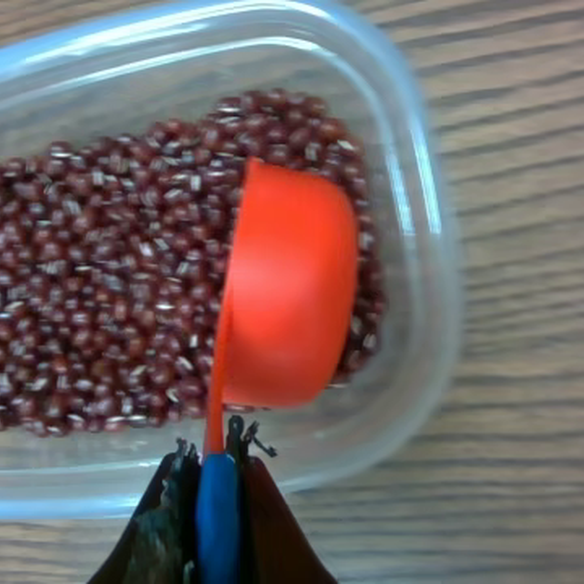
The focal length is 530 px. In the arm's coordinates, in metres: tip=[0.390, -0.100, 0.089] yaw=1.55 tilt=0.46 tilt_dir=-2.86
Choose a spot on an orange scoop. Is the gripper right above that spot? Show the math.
Orange scoop: pixel (257, 378)
Where the gripper would land: (269, 389)
Gap right in the image ≈ 0.003 m
Gap up in the image ≈ 0.015 m
Image right, in the arm's axes = (cos(yaw), sin(yaw)) = (cos(1.55), sin(1.55)) = (0.021, 1.000)
Image up, in the arm's axes = (-sin(yaw), cos(yaw)) = (-1.000, 0.021)
Move = gap right × image right + gap up × image up = 0.003 × (0.021, 1.000) + 0.015 × (-1.000, 0.021) = (-0.015, 0.003) m
Target = tip + move = (0.390, -0.100) + (-0.015, 0.003) = (0.375, -0.097) m
Length of the move = √((-0.015)² + 0.003²) = 0.015 m
Lined up (within 0.02 m)? 0.015 < 0.02, so yes
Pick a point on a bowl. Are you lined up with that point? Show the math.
Bowl: pixel (94, 468)
Where the gripper would land: (269, 389)
Gap right in the image ≈ -0.066 m
Gap up in the image ≈ -0.032 m
Image right, in the arm's axes = (cos(yaw), sin(yaw)) = (cos(1.55), sin(1.55)) = (0.021, 1.000)
Image up, in the arm's axes = (-sin(yaw), cos(yaw)) = (-1.000, 0.021)
Move = gap right × image right + gap up × image up = -0.066 × (0.021, 1.000) + (-0.032) × (-1.000, 0.021) = (0.031, -0.067) m
Target = tip + move = (0.390, -0.100) + (0.031, -0.067) = (0.421, -0.167) m
Length of the move = √(0.031² + (-0.067)²) = 0.074 m
Lined up (within 0.02 m)? 0.074 ≥ 0.02, so no
